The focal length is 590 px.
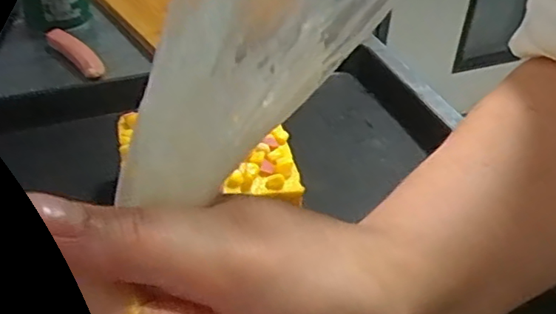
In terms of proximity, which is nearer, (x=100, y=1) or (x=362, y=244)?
(x=362, y=244)

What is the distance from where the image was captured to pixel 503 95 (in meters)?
0.287

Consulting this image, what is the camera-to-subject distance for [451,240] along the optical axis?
205mm

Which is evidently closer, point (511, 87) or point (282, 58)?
point (282, 58)

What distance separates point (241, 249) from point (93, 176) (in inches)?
16.45

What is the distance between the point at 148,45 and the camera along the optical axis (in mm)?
614

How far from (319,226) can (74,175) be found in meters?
0.406

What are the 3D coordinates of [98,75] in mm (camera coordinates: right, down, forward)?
(-175, -80, 570)

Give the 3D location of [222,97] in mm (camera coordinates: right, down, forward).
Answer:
(-16, -17, 166)

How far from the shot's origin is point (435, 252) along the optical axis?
0.654 feet

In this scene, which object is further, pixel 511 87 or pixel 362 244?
pixel 511 87

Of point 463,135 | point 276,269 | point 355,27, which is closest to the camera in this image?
point 276,269

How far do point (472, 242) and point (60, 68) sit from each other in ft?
1.544

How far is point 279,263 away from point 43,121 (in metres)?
0.404

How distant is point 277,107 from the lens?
178 mm

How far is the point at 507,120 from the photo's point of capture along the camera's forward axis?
26.4cm

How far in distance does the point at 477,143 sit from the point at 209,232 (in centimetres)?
14.4

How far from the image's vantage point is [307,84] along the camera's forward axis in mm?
180

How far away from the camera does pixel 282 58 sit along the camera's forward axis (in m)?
0.171

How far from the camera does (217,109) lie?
0.168m

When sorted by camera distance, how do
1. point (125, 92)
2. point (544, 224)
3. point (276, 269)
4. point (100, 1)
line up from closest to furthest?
point (276, 269), point (544, 224), point (125, 92), point (100, 1)

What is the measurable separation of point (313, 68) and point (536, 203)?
0.395 ft

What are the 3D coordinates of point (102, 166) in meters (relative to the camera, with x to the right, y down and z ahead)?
(-0.164, 0.009, 0.545)
